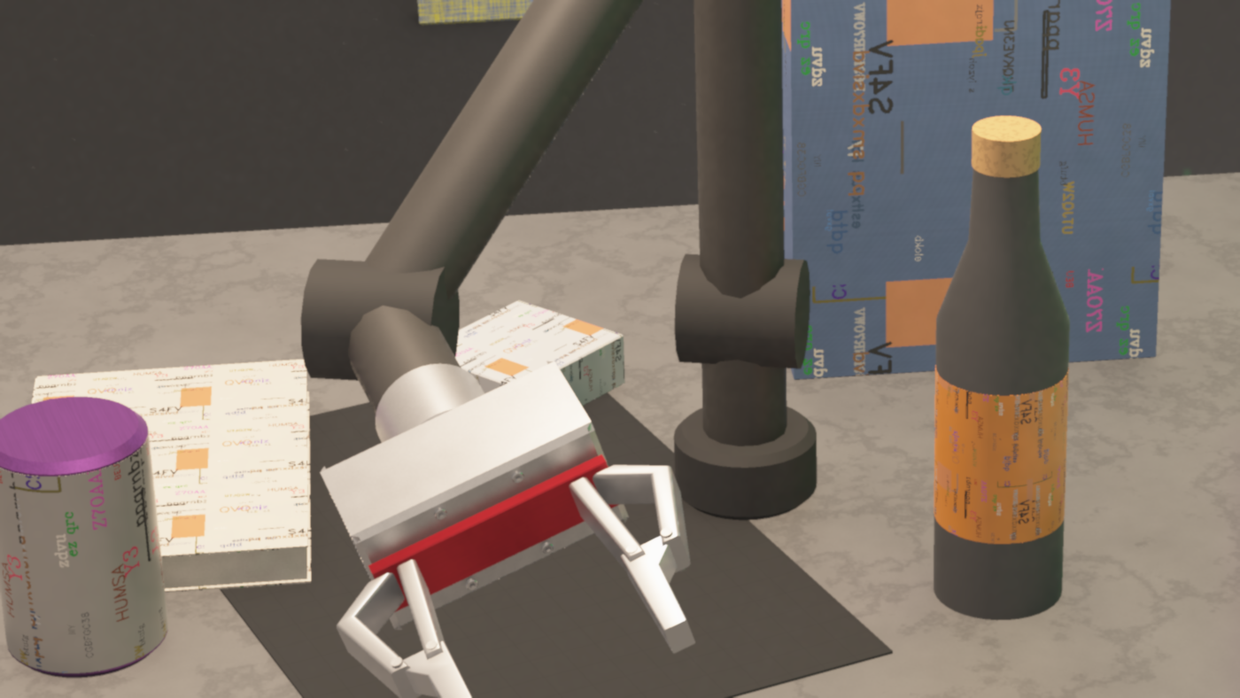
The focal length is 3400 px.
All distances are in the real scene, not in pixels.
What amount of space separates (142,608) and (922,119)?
0.484 metres

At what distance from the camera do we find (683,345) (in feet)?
5.347

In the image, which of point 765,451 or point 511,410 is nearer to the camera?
point 511,410

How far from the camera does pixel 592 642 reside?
155.5 cm

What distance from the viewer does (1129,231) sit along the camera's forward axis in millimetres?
1779

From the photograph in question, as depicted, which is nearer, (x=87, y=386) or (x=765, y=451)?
(x=765, y=451)

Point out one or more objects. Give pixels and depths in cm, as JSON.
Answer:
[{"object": "bottle", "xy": [1001, 395], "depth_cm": 151.6}]

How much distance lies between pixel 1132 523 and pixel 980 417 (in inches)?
6.27

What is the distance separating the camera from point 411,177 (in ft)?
12.405

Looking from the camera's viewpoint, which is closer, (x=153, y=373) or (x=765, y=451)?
(x=765, y=451)

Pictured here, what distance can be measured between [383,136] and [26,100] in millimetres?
460

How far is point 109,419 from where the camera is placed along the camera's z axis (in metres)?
1.533

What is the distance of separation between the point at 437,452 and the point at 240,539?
269 millimetres

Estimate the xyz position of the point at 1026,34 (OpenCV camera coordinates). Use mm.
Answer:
(206, -160, 1727)

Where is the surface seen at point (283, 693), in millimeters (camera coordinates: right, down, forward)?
(-151, 154, 1526)

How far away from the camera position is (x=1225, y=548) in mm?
1620

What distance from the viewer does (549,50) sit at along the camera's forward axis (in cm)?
149.0

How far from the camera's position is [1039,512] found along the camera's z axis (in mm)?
1546
